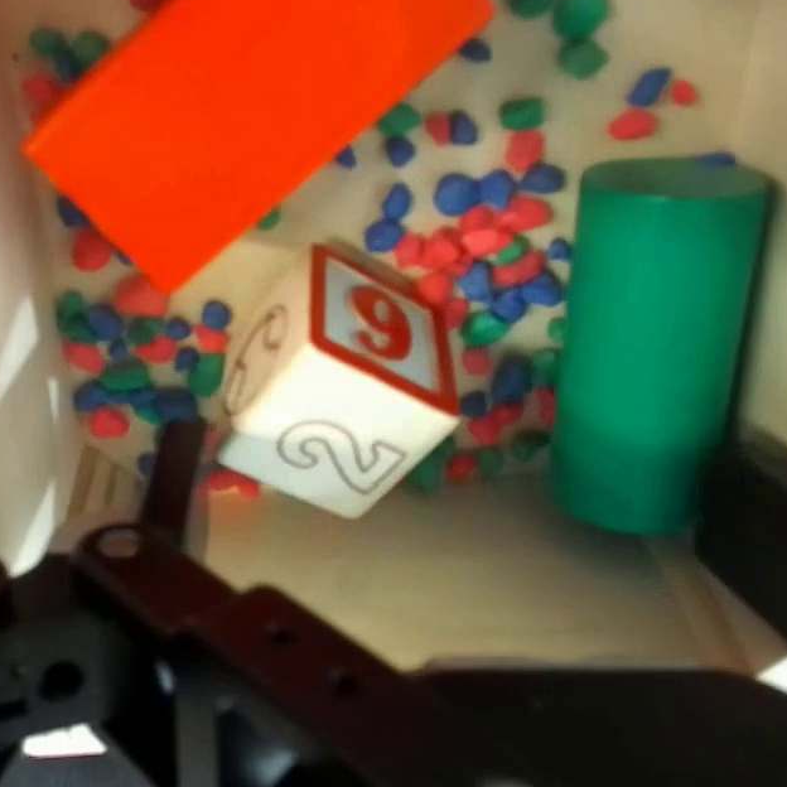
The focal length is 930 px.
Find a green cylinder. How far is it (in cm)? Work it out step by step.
Location: (656, 342)
Endpoints: (633, 534), (681, 158)
Size in pixels = sqrt((681 - 633)^2 + (534 - 158)^2) = 379 px
Real size: about 6.6 cm
Depth = focal length * real size / size in pixels = 930 * 6.6 / 379 = 16.2 cm
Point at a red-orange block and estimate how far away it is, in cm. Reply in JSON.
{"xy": [259, 88], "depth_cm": 13.7}
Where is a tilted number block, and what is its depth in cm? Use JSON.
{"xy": [347, 391], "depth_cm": 15.0}
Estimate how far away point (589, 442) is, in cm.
16.6
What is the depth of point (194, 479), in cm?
13.5
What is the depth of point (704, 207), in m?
0.141
